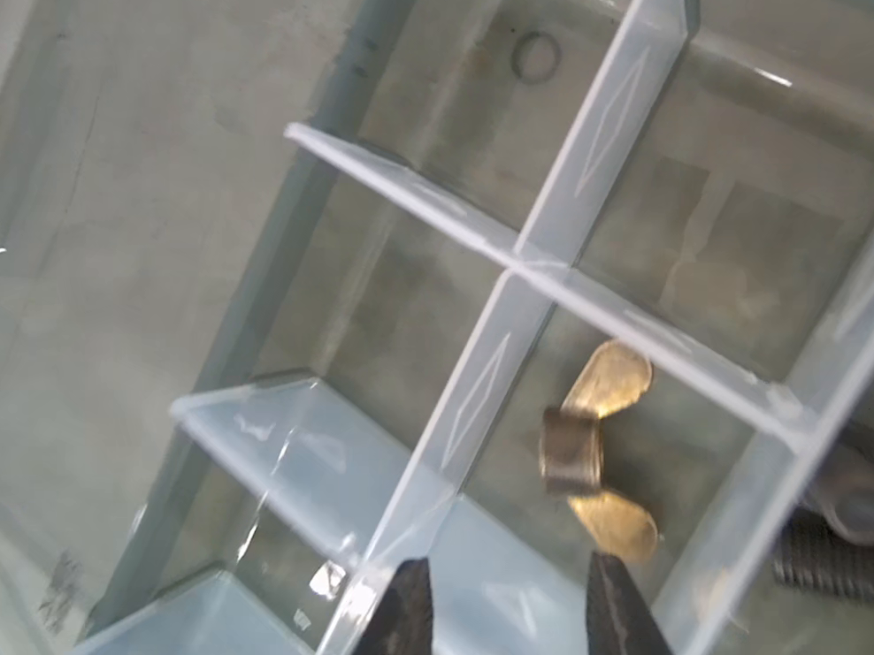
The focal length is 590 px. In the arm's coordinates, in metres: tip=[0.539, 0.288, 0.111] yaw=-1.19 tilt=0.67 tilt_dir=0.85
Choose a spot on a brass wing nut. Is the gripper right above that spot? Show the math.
Brass wing nut: pixel (594, 435)
Where the gripper would land: (583, 491)
Error right in the image: about 0.003 m
Error up in the image: about 0.014 m
Image right, in the arm's axes = (cos(yaw), sin(yaw)) = (cos(-1.19), sin(-1.19)) = (0.372, -0.928)
Image up, in the arm's axes = (-sin(yaw), cos(yaw)) = (0.928, 0.372)
Move = error right * image right + error up * image up = 0.003 * (0.372, -0.928) + 0.014 * (0.928, 0.372) = (0.014, 0.002) m
Goal = tip + move = (0.539, 0.288) + (0.014, 0.002) = (0.553, 0.290) m
Length of the move = sqrt(0.014^2 + 0.002^2) = 0.014 m
Lined up (within 0.02 m)? 0.014 < 0.02, so yes
